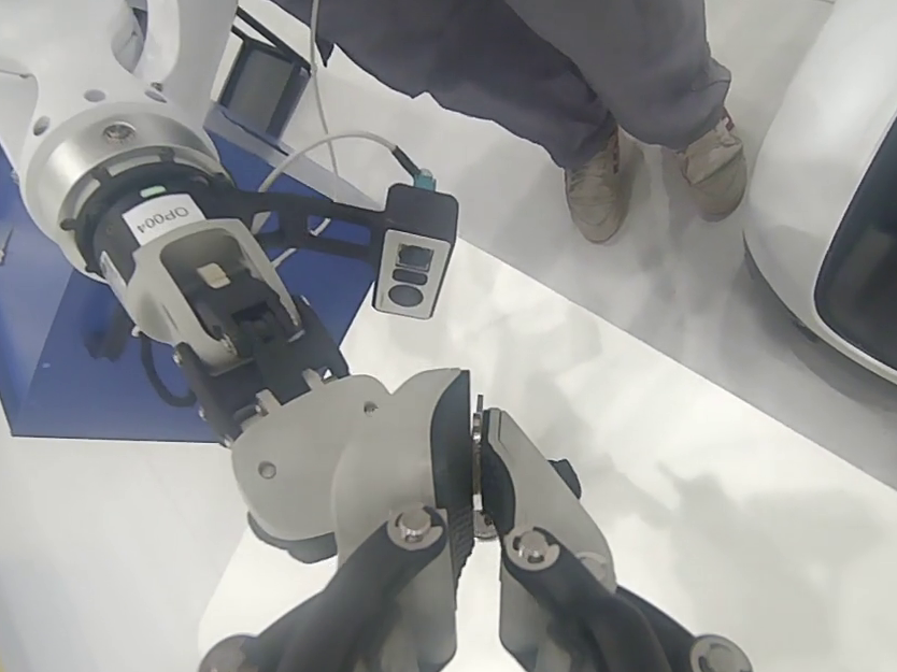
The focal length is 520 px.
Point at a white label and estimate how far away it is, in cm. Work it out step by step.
Pixel: (154, 217)
Edge pixels: (129, 228), (194, 202)
Size in the image = sqrt((194 - 129)**2 + (228 - 202)**2) = 70 px
Actual size ~ 2.5 cm
Depth = focal length * actual size / size in the image = 520 * 2.5 / 70 = 18.6 cm
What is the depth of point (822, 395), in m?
0.856
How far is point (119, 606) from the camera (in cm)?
199.7
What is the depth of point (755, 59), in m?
0.963
